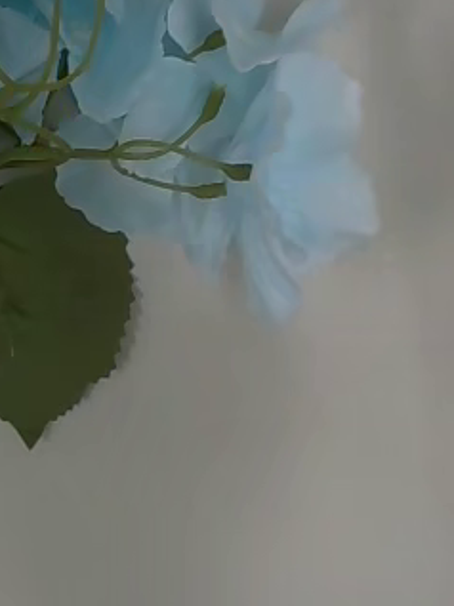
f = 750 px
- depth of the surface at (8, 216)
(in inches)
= 8.1
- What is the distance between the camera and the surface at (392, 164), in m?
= 0.197
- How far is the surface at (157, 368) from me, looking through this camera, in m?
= 0.237
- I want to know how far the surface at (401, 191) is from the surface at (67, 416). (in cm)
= 13.0
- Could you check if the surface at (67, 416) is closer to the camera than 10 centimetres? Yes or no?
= no
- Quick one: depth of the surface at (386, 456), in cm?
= 24.9
